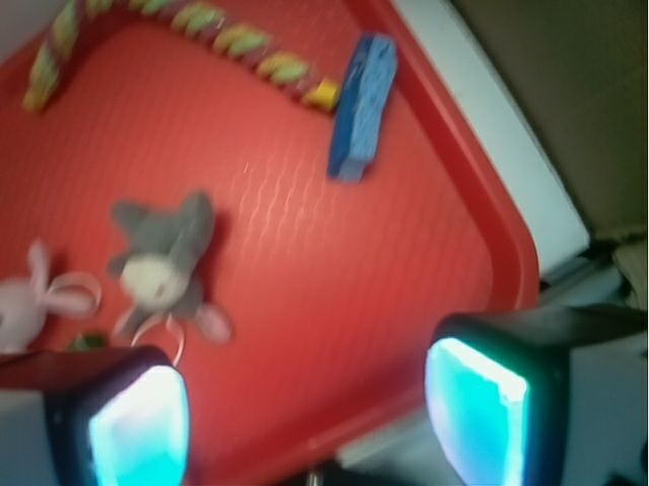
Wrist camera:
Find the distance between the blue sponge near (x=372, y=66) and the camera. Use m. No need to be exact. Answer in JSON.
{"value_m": 0.17}
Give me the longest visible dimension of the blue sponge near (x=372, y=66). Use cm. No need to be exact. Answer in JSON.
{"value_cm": 8}
